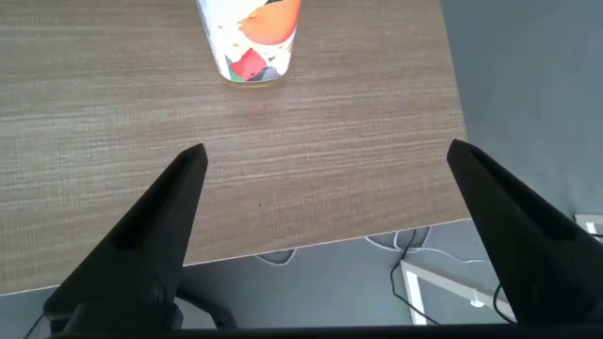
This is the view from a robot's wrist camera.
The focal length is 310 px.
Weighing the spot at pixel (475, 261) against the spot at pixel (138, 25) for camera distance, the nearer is the spot at pixel (138, 25).
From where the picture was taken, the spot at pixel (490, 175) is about 3.7 in away.
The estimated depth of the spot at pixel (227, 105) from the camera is 11.0 in.
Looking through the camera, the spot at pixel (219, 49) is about 8.9 in away.
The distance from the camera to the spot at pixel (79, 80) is 10.4 in.
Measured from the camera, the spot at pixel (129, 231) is 3.0 in away.
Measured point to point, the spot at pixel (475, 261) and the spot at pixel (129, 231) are 53.8 in apart.
